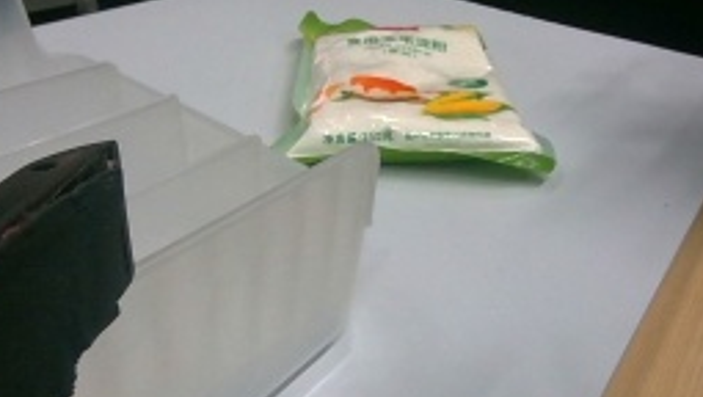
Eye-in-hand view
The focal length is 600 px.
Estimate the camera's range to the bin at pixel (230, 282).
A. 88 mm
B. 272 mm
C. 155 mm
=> C
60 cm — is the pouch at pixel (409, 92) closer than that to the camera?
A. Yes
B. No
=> A
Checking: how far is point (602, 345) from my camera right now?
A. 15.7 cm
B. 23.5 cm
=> B
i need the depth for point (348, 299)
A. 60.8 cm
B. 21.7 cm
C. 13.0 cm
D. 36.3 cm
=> B
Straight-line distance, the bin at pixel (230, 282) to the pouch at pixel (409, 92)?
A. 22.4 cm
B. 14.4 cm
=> A
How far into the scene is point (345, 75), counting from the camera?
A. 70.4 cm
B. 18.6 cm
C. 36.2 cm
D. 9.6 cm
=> C
